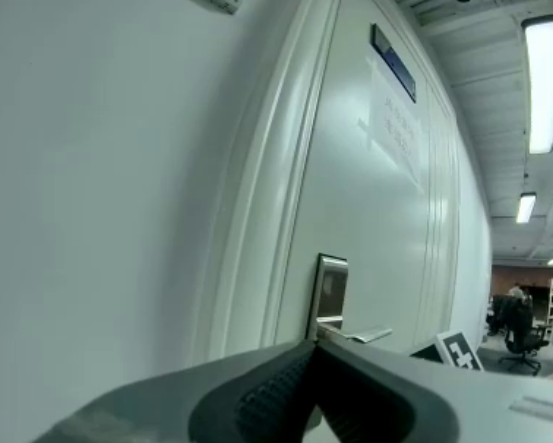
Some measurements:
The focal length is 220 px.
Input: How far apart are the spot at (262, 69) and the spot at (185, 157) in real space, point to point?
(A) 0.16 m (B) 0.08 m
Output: A
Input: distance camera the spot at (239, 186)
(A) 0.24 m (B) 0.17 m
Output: A
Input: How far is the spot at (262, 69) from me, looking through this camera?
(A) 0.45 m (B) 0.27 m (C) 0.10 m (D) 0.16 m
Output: B
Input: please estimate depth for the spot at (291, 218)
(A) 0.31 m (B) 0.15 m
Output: A
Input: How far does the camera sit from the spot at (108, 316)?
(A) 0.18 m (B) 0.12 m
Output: A
